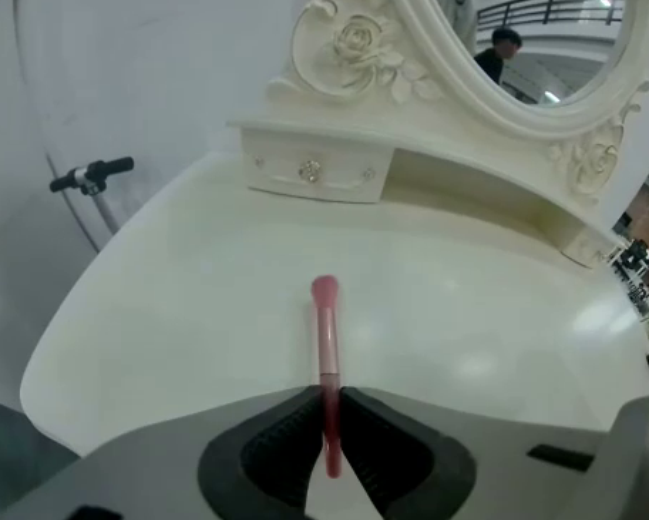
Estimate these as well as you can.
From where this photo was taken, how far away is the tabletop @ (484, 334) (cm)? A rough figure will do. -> 16
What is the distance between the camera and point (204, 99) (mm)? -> 283
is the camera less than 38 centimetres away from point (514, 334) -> Yes
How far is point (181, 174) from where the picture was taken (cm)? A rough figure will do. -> 30
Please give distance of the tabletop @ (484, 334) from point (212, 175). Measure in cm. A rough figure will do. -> 39
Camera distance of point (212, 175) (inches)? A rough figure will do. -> 12
